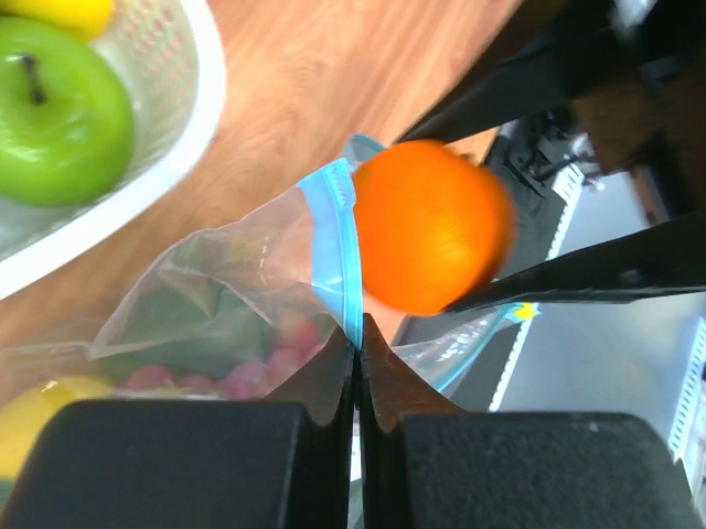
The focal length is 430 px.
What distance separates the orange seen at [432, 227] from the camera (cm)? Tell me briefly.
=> The range from the camera to the orange seen at [432, 227] is 15.2 cm.
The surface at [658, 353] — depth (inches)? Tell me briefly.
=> Looking through the camera, the surface at [658, 353] is about 22.4 in away.
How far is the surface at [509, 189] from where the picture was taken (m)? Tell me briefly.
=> From the lens, the surface at [509, 189] is about 0.423 m away.
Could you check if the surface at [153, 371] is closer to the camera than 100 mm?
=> Nope.
